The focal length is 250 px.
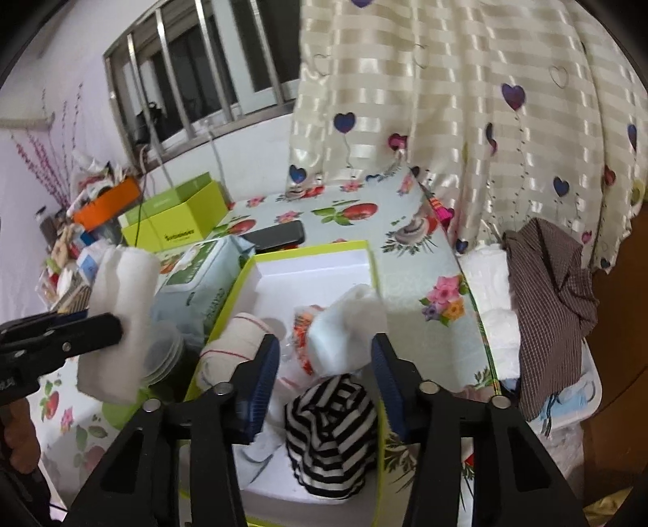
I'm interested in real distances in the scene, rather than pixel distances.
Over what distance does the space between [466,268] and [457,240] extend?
0.115 metres

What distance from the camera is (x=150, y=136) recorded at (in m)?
0.551

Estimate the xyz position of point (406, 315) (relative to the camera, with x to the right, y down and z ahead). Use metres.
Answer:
(0.081, 0.039, 0.231)

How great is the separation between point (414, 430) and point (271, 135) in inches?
23.51

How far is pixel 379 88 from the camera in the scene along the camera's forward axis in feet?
1.145

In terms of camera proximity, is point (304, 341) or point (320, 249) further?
point (320, 249)

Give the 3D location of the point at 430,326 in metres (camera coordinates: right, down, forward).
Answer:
(0.097, 0.046, 0.208)

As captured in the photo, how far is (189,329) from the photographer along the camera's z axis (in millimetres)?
222

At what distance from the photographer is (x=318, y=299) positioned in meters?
0.275

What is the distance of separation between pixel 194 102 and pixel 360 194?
0.579 metres

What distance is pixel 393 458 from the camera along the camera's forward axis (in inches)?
5.15

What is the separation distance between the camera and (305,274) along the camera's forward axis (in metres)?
0.314

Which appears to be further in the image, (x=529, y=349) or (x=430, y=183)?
(x=430, y=183)

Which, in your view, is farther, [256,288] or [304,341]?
[256,288]

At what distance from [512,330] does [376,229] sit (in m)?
0.295

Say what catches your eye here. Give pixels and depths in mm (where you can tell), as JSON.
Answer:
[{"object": "black-and-white striped roll", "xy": [334, 418], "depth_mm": 142}, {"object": "box", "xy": [320, 268], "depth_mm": 313}, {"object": "small red-patterned packet", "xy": [302, 328]}]

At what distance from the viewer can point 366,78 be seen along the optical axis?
336 millimetres

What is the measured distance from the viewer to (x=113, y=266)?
0.390 ft
